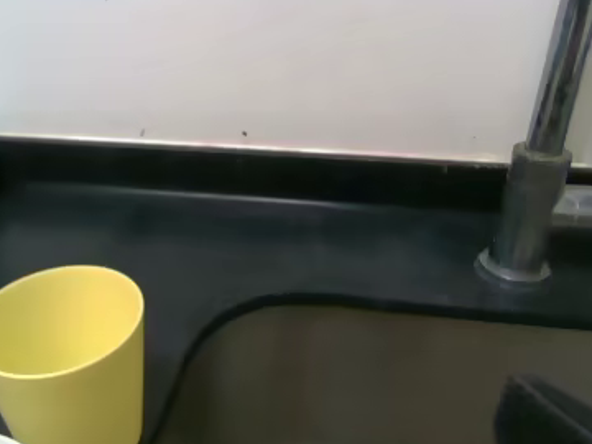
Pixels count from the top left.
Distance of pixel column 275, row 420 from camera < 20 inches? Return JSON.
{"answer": true}
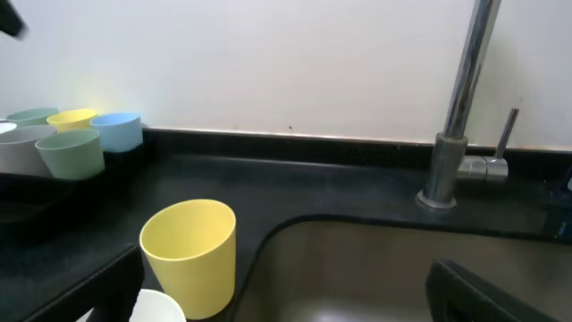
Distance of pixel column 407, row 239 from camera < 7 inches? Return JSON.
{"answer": false}
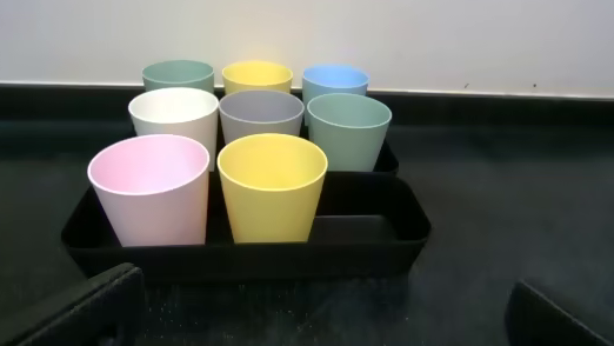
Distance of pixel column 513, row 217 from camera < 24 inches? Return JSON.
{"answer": true}
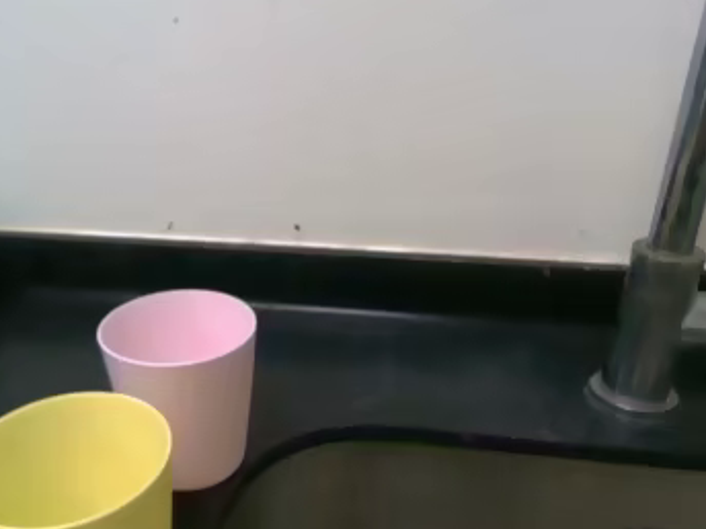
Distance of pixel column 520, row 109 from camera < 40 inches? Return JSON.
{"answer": true}
